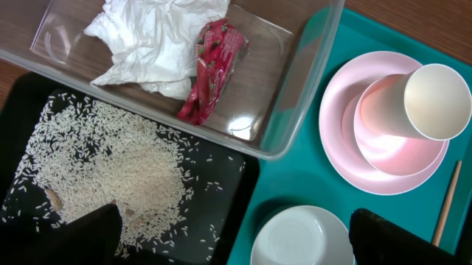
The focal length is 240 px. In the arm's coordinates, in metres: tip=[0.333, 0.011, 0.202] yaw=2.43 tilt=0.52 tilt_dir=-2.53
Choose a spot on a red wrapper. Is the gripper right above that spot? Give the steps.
Red wrapper: pixel (214, 70)
Going straight down, the gripper lands at: (213, 167)
Gap right in the picture ≈ -0.002 m
Gap up in the picture ≈ 0.105 m
Picture right, in the arm's axes = (cos(yaw), sin(yaw)) = (cos(2.43), sin(2.43)) = (-0.757, 0.653)
Picture up, in the arm's axes = (-sin(yaw), cos(yaw)) = (-0.653, -0.757)
Move = gap right · picture right + gap up · picture up = -0.002 · (-0.757, 0.653) + 0.105 · (-0.653, -0.757) = (-0.067, -0.081) m
Goal = tip + move = (0.333, 0.011) + (-0.067, -0.081) = (0.266, -0.070) m
Length of the move = √((-0.067)² + (-0.081)²) = 0.105 m
Lined up (within 0.02 m)? 0.105 ≥ 0.02, so no
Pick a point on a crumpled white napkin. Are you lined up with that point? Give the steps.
Crumpled white napkin: pixel (155, 40)
Going straight down, the gripper lands at: (213, 167)
Gap right in the picture ≈ -0.067 m
Gap up in the picture ≈ 0.142 m
Picture right, in the arm's axes = (cos(yaw), sin(yaw)) = (cos(2.43), sin(2.43)) = (-0.757, 0.653)
Picture up, in the arm's axes = (-sin(yaw), cos(yaw)) = (-0.653, -0.757)
Move = gap right · picture right + gap up · picture up = -0.067 · (-0.757, 0.653) + 0.142 · (-0.653, -0.757) = (-0.042, -0.151) m
Goal = tip + move = (0.333, 0.011) + (-0.042, -0.151) = (0.291, -0.140) m
Length of the move = √((-0.042)² + (-0.151)²) = 0.157 m
Lined up (within 0.02 m)? 0.157 ≥ 0.02, so no
